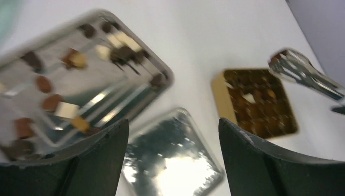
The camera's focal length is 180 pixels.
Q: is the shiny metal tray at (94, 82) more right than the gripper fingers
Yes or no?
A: no
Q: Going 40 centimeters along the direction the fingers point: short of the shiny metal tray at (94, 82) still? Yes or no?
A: no
